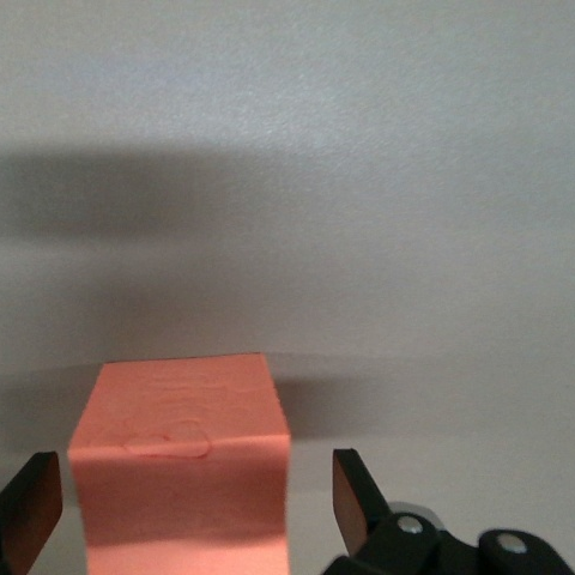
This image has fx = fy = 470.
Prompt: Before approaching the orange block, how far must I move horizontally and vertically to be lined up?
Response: Translate 0.3 cm to the left and 2.0 cm up.

